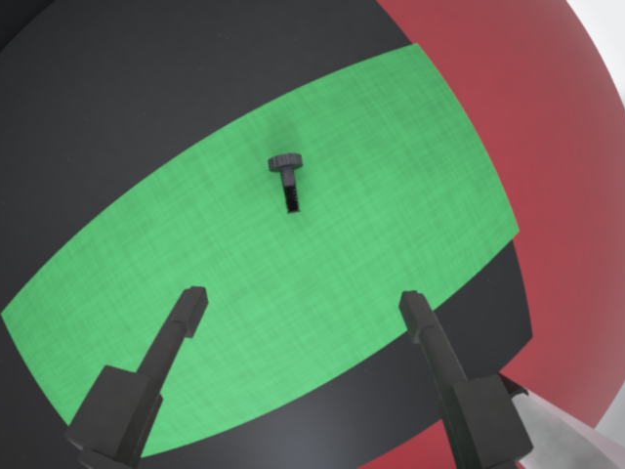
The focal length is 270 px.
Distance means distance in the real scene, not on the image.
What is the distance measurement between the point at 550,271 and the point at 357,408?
1.701 metres

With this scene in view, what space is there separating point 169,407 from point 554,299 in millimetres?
1989

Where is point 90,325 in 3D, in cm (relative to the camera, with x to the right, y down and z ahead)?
(-23.2, 9.7, 21.0)

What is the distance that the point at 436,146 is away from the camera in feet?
0.849

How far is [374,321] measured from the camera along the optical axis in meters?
0.252

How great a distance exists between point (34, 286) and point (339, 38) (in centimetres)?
45.0

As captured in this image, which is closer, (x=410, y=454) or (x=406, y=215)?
(x=406, y=215)

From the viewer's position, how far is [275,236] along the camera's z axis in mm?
237

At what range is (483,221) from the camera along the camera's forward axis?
26.9 centimetres

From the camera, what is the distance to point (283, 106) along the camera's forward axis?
0.236 metres

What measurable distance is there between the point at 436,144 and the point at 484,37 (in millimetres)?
1702

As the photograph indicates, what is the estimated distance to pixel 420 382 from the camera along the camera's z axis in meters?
0.263

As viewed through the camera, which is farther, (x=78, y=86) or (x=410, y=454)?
(x=410, y=454)

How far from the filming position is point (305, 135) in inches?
9.41

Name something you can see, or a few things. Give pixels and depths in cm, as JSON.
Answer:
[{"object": "bolt", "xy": [287, 177], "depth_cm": 21.7}]

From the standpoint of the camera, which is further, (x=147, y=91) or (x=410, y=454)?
(x=410, y=454)

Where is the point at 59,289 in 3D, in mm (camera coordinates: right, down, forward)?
(-275, 61, 203)

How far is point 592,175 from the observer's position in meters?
1.318
